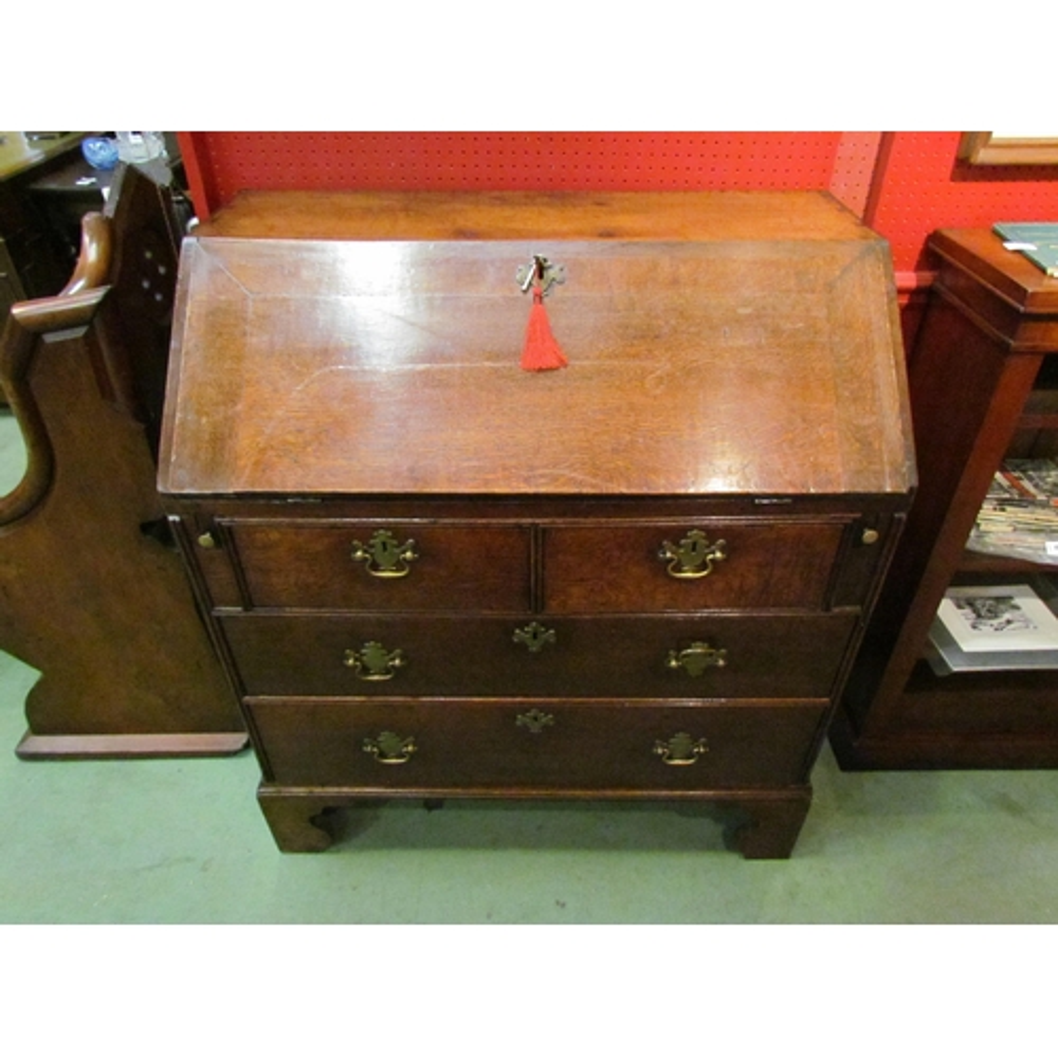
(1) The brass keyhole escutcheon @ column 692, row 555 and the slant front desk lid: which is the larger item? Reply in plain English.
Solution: I think the slant front desk lid.
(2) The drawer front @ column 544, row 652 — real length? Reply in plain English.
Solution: My estimate is 0.84 m.
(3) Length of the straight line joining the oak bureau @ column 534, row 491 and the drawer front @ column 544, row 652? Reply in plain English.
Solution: roughly 0.28 m
